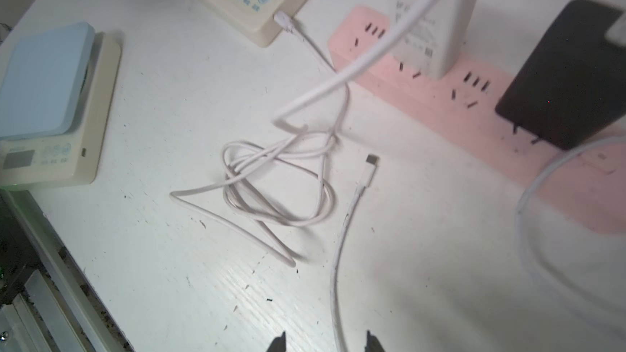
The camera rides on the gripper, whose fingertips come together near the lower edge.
Input: Please report the left/right offset of the pink power strip seen at (608,189) from the gripper. Answer in cm.
Output: 15.7 cm to the right
Input: Please report the left/right offset of the white plug seen at (427,48) from the gripper. Answer in cm.
Output: 6.2 cm to the right
Input: Measured only along the gripper's pointing direction, how far away from the fingertips is the white plug seen at (427,48) in cm?
Output: ~11.1 cm
